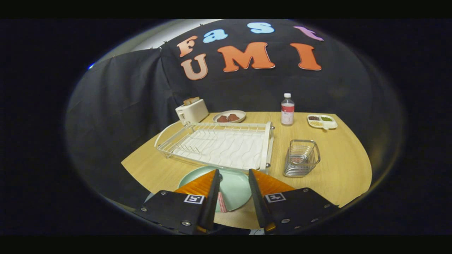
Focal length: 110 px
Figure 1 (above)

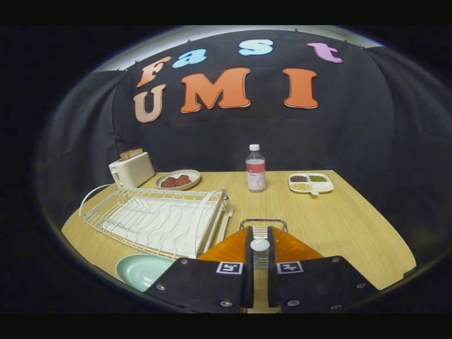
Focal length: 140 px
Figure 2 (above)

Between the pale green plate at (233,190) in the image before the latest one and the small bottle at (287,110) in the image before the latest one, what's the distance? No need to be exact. 44 cm
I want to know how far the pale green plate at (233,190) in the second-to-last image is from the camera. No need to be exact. 28 cm
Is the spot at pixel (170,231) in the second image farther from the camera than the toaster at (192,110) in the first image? no
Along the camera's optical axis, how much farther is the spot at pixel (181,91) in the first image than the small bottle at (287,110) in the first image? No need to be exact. 54 cm
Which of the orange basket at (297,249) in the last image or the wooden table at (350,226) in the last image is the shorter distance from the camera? the orange basket
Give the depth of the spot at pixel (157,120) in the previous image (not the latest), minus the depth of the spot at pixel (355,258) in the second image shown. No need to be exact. 89 cm
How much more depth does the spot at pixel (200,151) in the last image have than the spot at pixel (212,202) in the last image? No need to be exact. 36 cm
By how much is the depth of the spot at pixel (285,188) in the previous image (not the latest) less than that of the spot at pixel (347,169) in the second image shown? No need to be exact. 50 cm
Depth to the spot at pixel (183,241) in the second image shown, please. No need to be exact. 30 cm
